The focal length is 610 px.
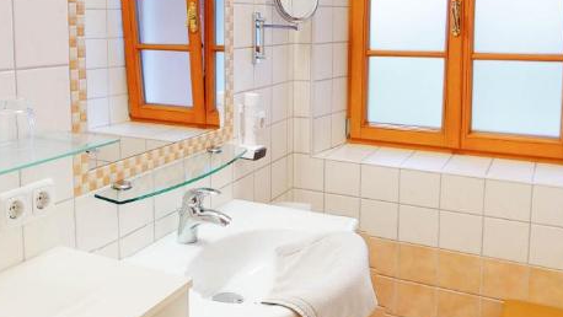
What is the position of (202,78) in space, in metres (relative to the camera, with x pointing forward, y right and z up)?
(1.85, -0.24, 0.25)

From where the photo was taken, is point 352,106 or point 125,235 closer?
point 125,235

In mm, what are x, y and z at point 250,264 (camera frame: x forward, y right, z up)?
(1899, -99, -325)

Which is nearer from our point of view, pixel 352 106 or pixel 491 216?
pixel 491 216

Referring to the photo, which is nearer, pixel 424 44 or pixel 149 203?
pixel 149 203

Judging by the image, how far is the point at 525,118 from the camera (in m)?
2.49

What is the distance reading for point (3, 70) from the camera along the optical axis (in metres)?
1.19

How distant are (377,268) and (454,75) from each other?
847mm

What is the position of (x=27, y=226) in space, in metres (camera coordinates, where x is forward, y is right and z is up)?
(1.29, -0.54, -0.14)

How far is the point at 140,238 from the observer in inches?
66.1

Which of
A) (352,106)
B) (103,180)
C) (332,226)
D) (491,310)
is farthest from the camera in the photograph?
(352,106)

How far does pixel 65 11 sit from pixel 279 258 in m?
0.90

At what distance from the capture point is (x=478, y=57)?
2.49 m

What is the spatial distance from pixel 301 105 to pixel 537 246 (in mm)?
1007

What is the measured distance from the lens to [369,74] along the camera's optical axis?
2731 millimetres

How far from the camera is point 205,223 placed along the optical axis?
71.4 inches

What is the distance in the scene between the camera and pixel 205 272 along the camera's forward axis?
5.77 ft

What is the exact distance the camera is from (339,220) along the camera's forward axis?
6.39ft

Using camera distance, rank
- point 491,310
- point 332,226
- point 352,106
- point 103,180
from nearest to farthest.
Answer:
1. point 103,180
2. point 332,226
3. point 491,310
4. point 352,106

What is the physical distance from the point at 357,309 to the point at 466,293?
839mm

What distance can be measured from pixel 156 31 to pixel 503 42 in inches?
58.6

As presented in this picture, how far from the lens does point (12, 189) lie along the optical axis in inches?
48.8

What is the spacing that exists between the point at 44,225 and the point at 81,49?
16.0 inches
